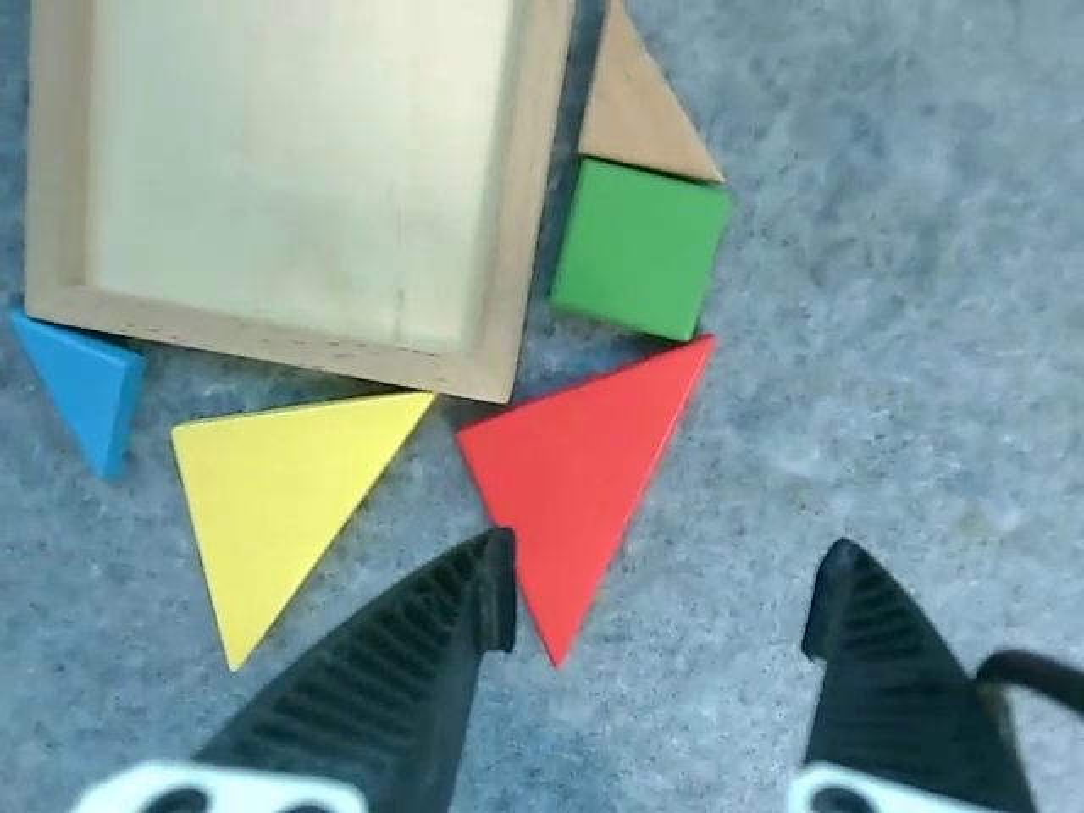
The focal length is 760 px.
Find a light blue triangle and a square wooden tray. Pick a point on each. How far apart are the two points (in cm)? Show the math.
Light blue triangle: at (87, 381), depth: about 18.9 cm
Square wooden tray: at (524, 204), depth: about 17.8 cm
Gap across the image: about 11.6 cm
Depth gap = 18.9 - 17.8 = 1.1 cm
Total distance = sqrt(gap across the image^2 + depth gap^2) = sqrt(11.6^2 + 1.1^2) = 11.7 cm
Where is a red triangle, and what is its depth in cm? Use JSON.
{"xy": [576, 466], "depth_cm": 18.9}
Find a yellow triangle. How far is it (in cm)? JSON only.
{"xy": [278, 485], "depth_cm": 19.3}
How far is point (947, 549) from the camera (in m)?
0.198
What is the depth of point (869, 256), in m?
0.185
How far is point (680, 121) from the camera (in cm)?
17.3
